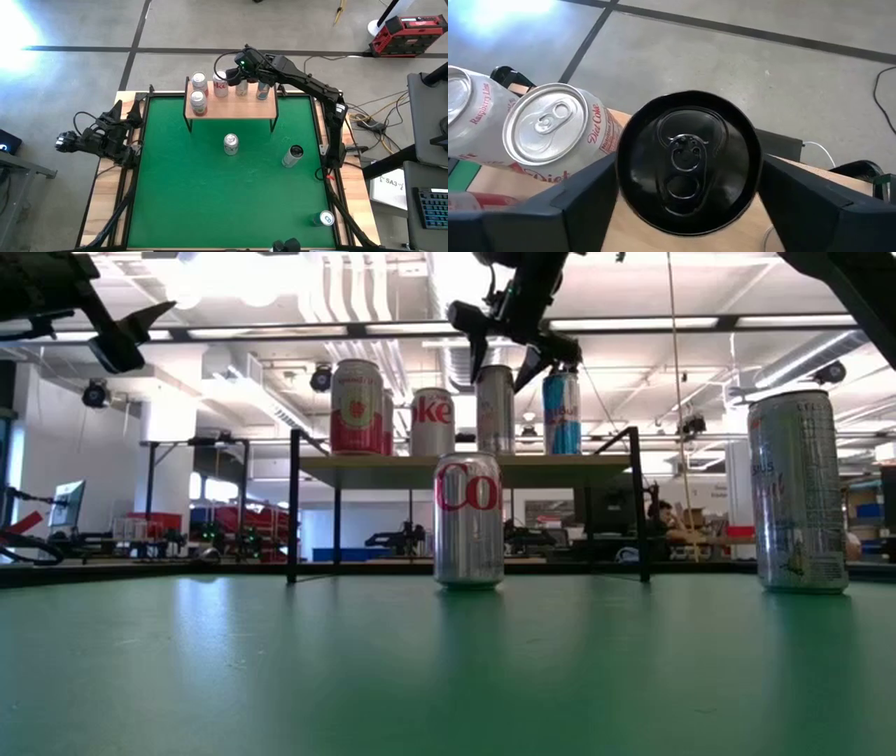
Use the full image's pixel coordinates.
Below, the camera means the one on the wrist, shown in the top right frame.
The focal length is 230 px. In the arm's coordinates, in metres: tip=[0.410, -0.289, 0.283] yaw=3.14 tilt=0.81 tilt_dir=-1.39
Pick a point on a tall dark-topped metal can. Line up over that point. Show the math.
Tall dark-topped metal can: at (686, 161)
Spot straight below the gripper: (691, 164)
Offset right in the picture ≈ 0.000 m
Offset up in the picture ≈ -0.005 m
Picture right, in the arm's axes = (cos(yaw), sin(yaw)) = (cos(3.14), sin(3.14)) = (-1.000, 0.002)
Picture up, in the arm's axes = (-sin(yaw), cos(yaw)) = (-0.002, -1.000)
Move = offset right × picture right + offset up × picture up = 0.000 × (-1.000, 0.002) + (-0.005) × (-0.002, -1.000) = (0.000, 0.005) m
Goal = tip + move = (0.410, -0.289) + (0.000, 0.005) = (0.410, -0.284) m
Distance to move = √(0.000² + 0.005²) = 0.005 m
Lined up already (within 0.02 m)? 0.005 < 0.02, so yes
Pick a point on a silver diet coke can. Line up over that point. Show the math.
Silver diet coke can: at (554, 129)
Spot straight below the gripper: (691, 164)
Offset right in the picture ≈ -0.081 m
Offset up in the picture ≈ 0.024 m
Picture right, in the arm's axes = (cos(yaw), sin(yaw)) = (cos(3.14), sin(3.14)) = (-1.000, 0.002)
Picture up, in the arm's axes = (-sin(yaw), cos(yaw)) = (-0.002, -1.000)
Move = offset right × picture right + offset up × picture up = -0.081 × (-1.000, 0.002) + 0.024 × (-0.002, -1.000) = (0.081, -0.024) m
Goal = tip + move = (0.410, -0.289) + (0.081, -0.024) = (0.491, -0.313) m
Distance to move = √(0.081² + (-0.024)²) = 0.084 m
Lined up already (within 0.02 m)? 0.084 ≥ 0.02, so no
